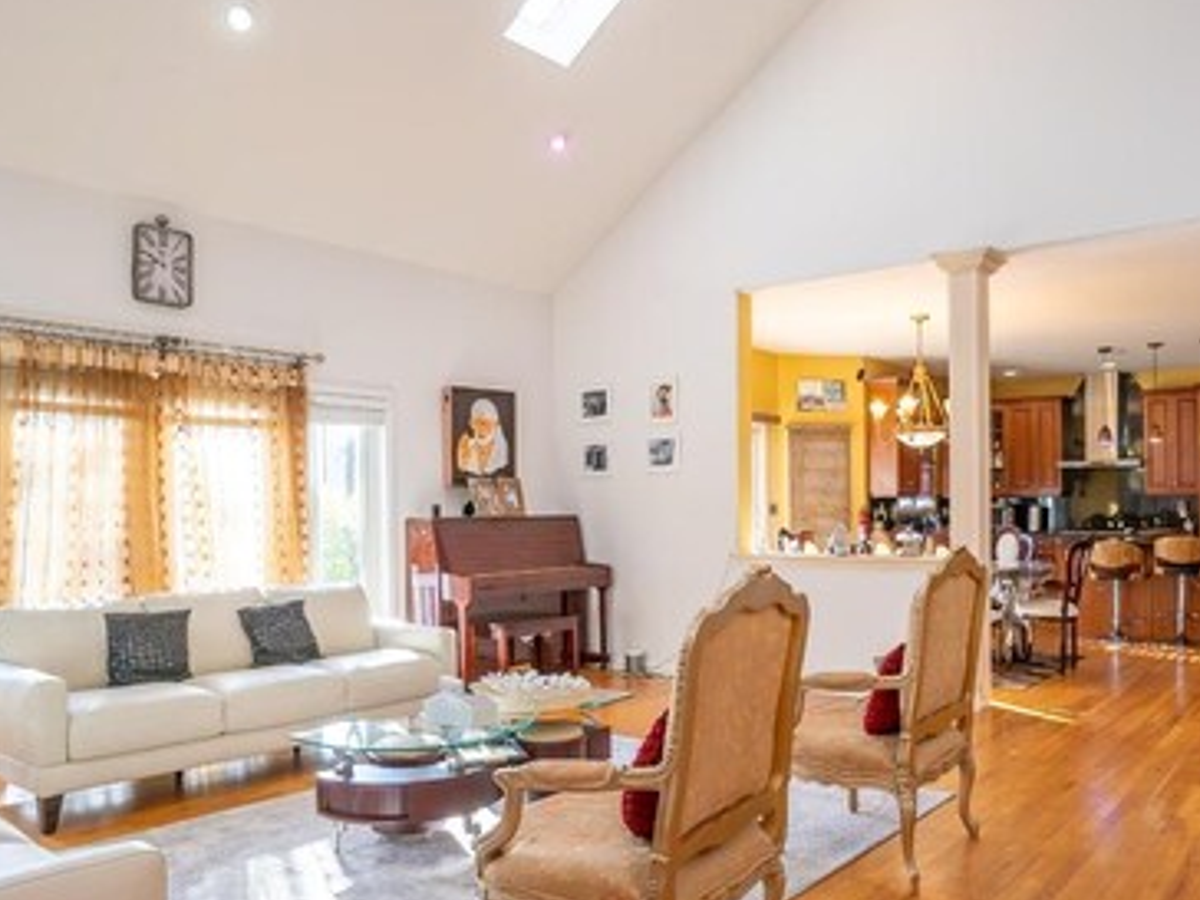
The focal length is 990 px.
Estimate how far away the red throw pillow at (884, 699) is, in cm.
341.8
